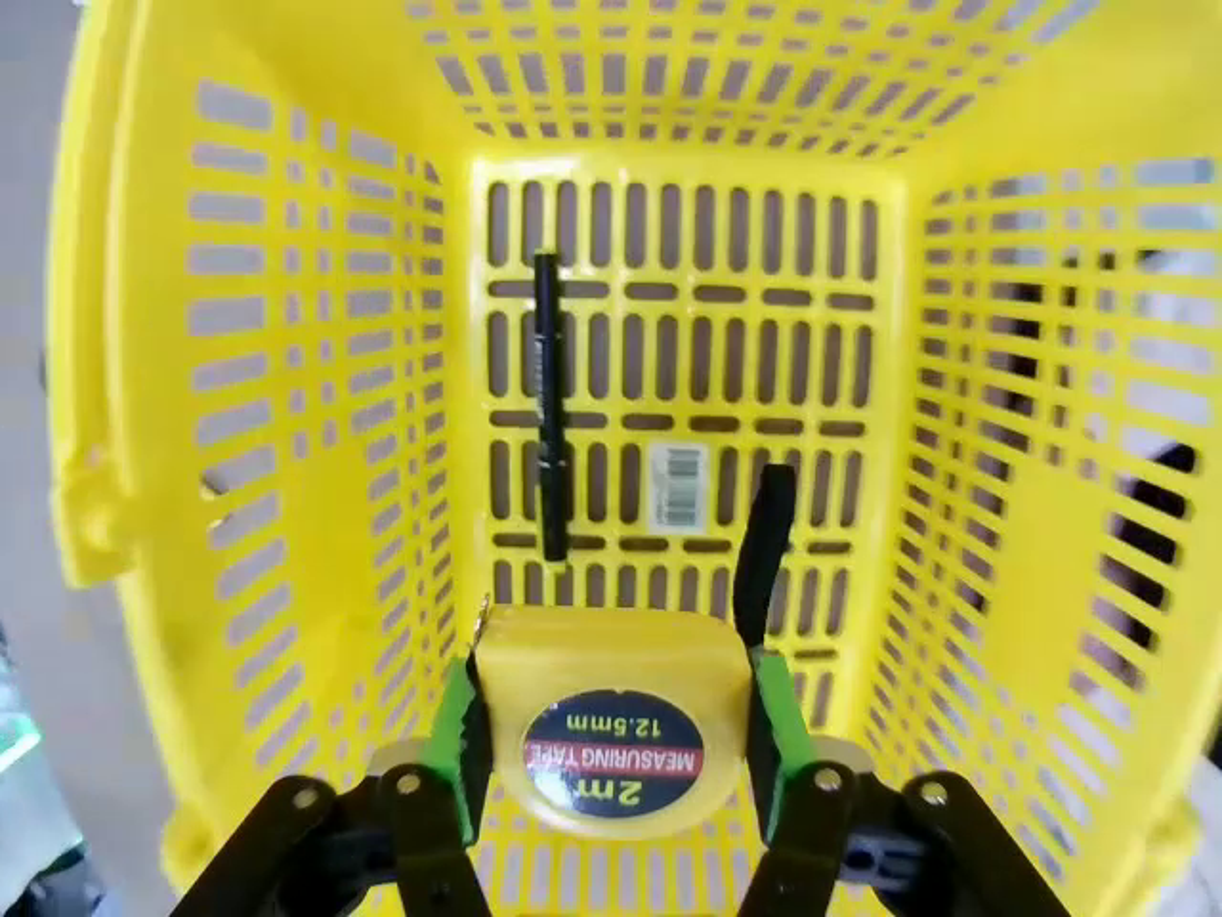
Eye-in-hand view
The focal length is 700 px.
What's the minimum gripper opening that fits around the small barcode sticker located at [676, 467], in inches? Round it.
1 in
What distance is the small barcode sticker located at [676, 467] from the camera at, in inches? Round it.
11 in
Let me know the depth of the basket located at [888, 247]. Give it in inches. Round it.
10 in
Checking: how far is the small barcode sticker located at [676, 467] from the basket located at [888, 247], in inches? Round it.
5 in
